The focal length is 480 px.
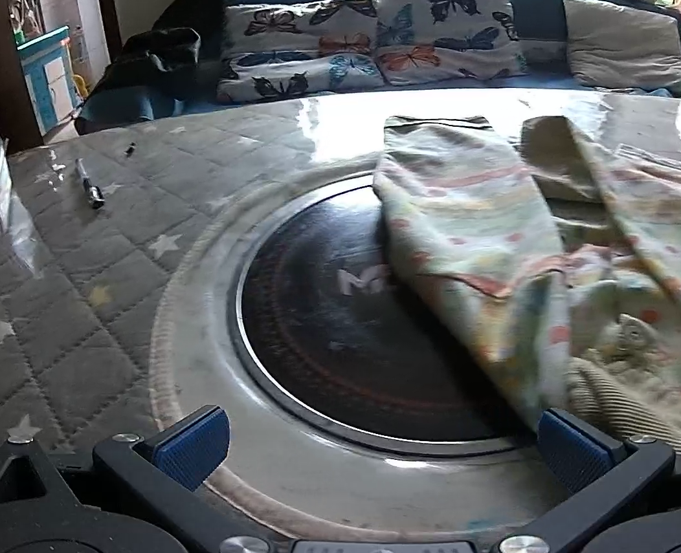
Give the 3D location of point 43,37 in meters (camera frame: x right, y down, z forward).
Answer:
(-2.039, -1.615, 2.492)

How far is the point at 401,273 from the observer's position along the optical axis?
26.2 centimetres

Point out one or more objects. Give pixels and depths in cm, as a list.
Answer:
- pen (89, 188): 39.3 cm
- round table (25, 292): 29.5 cm
- round black cooker plate (316, 332): 24.7 cm
- garment (594, 260): 25.7 cm

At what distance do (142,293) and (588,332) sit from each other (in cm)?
25.3

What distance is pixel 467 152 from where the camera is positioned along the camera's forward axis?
364 mm

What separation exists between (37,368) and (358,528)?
201 millimetres

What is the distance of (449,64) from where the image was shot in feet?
5.440

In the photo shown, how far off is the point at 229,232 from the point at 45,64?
130.59 inches

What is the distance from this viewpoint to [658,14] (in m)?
1.569

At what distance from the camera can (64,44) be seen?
281.8cm

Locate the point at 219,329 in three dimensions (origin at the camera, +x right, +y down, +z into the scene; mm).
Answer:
(-66, 28, 254)

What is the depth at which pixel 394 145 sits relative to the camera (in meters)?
0.385

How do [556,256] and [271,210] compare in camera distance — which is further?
[271,210]

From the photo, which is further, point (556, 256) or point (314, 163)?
point (314, 163)

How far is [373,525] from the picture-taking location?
0.160 metres

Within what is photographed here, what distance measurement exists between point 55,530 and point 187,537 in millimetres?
22

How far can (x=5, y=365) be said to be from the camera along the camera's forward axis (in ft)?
0.784

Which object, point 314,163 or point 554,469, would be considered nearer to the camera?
point 554,469
